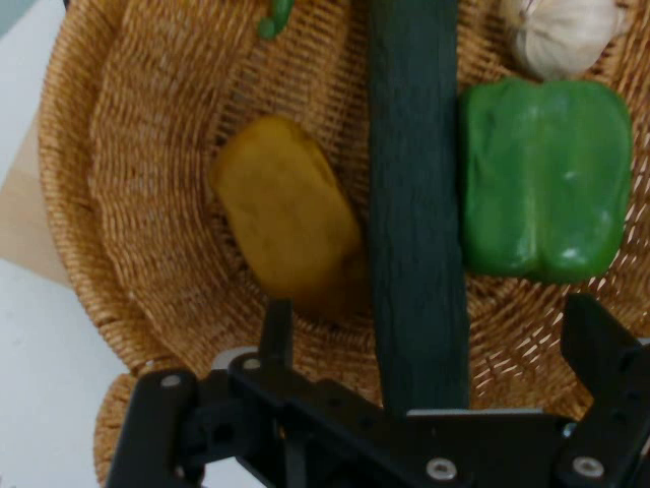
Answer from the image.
Pushing the garlic bulb leftward: does that bring it nearer the image centre?
Answer:
yes
In a coordinate system for this image where y increases upward, would the garlic bulb get a higher y value than the green pepper located at (x=546, y=147)?
Answer:
yes
If a horizontal line sweeps down the photo from its top edge, which would it touch first, the garlic bulb or the green pepper located at (x=546, y=147)?
Answer:
the garlic bulb
